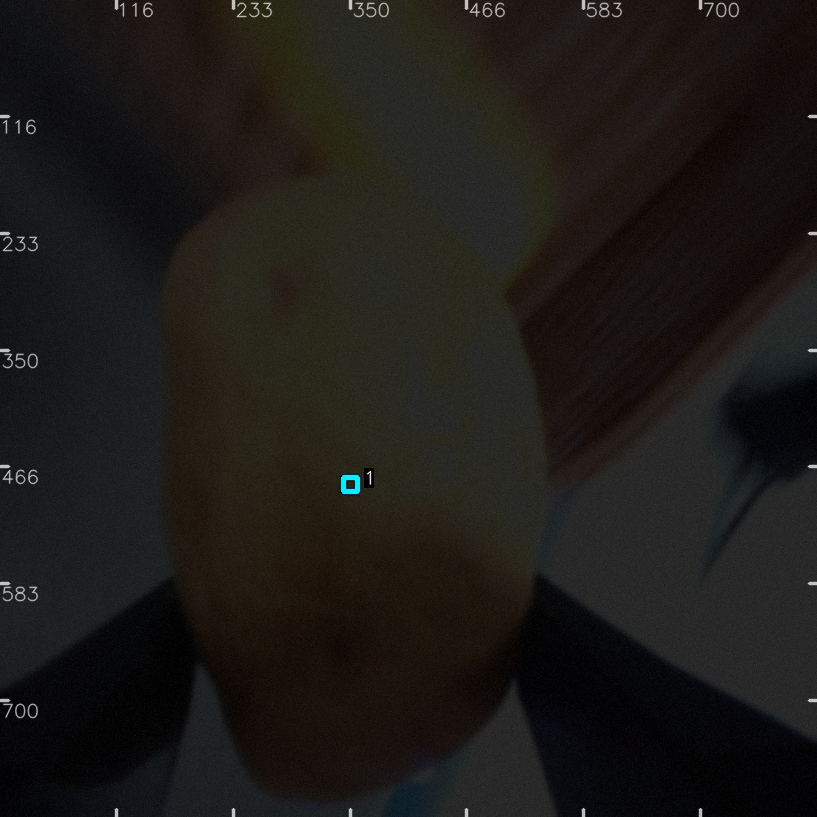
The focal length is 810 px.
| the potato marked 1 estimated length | 0.09 meters. |
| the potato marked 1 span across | 0.05 meters. |
